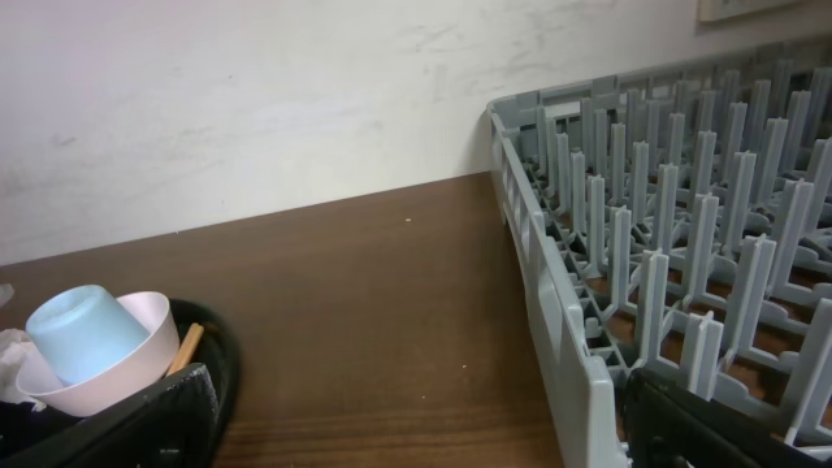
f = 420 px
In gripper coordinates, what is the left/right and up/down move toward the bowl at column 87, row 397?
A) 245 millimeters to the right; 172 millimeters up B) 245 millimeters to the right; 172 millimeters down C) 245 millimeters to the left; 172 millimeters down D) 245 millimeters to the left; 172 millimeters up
C
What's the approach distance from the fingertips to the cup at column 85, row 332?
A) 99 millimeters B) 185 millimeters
B
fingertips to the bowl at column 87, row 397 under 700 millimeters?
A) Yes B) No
A
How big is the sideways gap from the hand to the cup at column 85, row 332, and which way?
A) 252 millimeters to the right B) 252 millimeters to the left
B
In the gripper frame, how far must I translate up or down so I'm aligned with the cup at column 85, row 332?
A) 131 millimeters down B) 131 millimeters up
A
